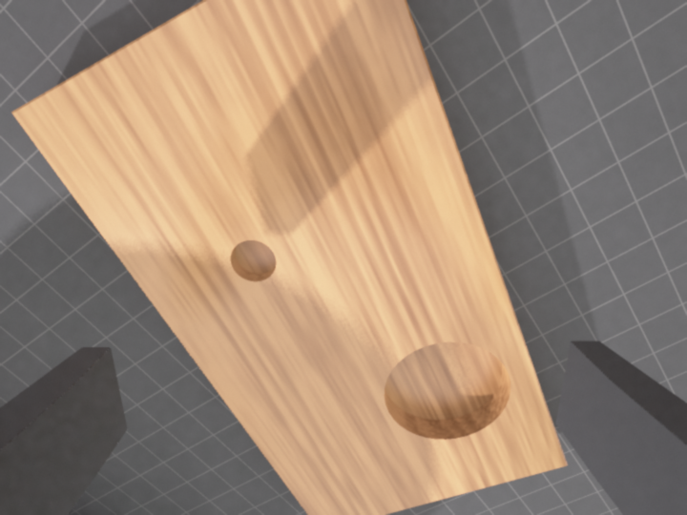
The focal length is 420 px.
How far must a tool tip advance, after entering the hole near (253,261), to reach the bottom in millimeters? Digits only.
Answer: 5
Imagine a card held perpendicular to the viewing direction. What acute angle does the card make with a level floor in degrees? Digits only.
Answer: 25
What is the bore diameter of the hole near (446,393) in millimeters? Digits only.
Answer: 40
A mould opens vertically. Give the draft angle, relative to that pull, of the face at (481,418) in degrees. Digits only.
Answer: 0
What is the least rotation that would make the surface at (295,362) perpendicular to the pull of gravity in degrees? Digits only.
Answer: 0
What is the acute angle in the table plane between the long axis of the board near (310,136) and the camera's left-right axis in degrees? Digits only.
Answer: 65
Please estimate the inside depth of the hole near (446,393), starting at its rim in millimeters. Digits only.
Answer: 9
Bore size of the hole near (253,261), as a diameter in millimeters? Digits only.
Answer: 13
